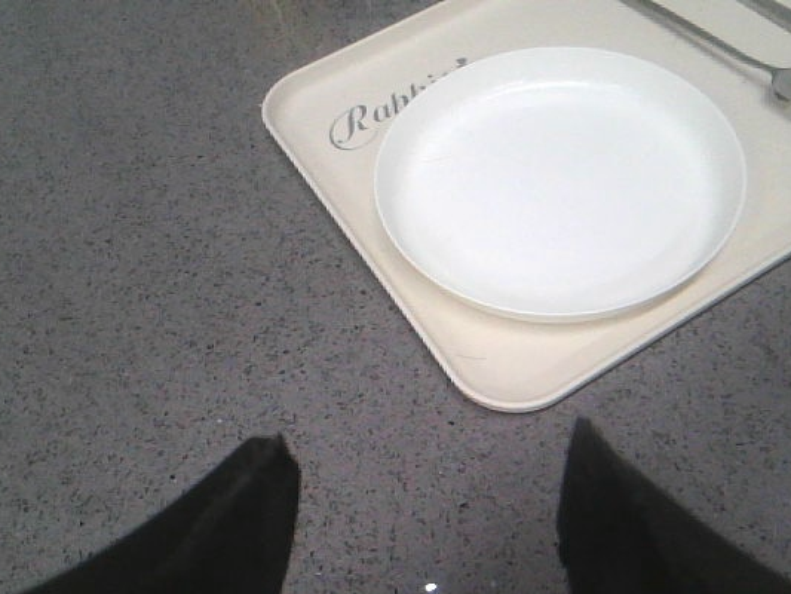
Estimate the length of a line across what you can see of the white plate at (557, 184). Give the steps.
True size ≈ 18.2 cm
Opposite edges: (376, 184), (744, 184)
Size in the image = 744 - 376 = 368 px
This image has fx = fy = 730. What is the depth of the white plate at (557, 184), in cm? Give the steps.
Depth = focal length × true size / size in the image = 730 × 18.2 / 368 = 36.1 cm
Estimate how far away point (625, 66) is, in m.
0.41
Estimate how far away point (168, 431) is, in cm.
33.3
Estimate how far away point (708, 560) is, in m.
0.08
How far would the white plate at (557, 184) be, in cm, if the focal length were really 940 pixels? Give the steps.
Depth = focal length × true size / size in the image = 940 × 18.2 / 368 = 46.5 cm
